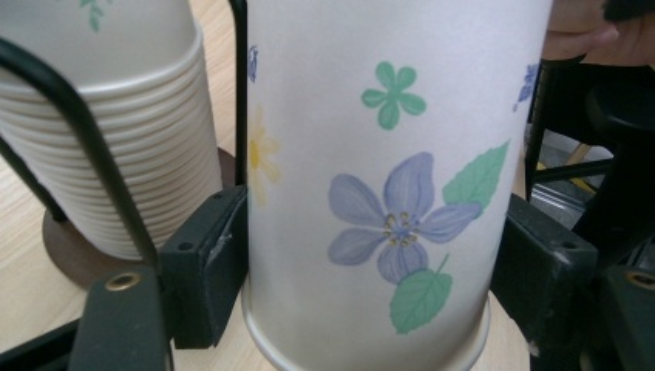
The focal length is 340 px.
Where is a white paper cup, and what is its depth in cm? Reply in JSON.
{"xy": [391, 81], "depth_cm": 4.6}
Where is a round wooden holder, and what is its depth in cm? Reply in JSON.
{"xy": [82, 263], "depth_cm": 16.0}
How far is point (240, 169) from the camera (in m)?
0.185
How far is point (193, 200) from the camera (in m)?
0.155
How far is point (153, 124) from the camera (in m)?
0.111
